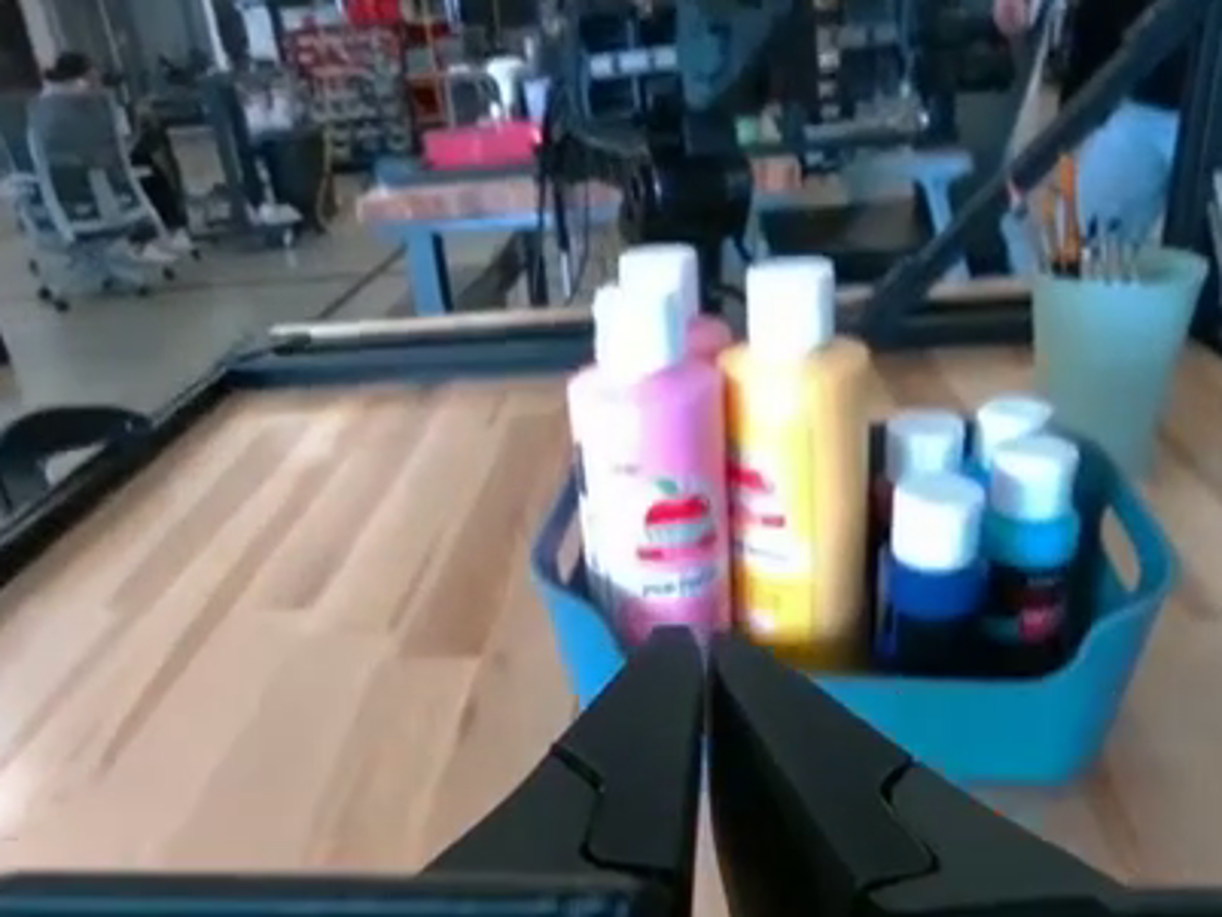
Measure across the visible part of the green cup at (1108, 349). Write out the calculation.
Physical span ≈ 7.2 cm
Edges: (1035, 328), (1175, 369)
Span in the image = √((1175 - 1035)² + (369 - 328)²) = 146 px
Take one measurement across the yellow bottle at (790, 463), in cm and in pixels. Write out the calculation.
Physical span ≈ 4.7 cm
Edges: (729, 463), (866, 463)
Span in the image = 866 - 729 = 137 px
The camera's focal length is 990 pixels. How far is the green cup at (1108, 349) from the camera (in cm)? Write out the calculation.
Depth = focal length × physical span / span in the image = 990 × 7.2 / 146 = 48.8 cm
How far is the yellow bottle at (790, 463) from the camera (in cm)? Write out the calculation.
Depth = focal length × physical span / span in the image = 990 × 4.7 / 137 = 34.0 cm
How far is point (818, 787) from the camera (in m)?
0.07
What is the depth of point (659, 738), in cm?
7.8
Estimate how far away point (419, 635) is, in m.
0.42
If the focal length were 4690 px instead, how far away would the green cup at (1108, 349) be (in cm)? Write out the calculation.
Depth = focal length × physical span / span in the image = 4690 × 7.2 / 146 = 231.3 cm
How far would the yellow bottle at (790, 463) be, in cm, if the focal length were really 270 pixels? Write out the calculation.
Depth = focal length × physical span / span in the image = 270 × 4.7 / 137 = 9.3 cm
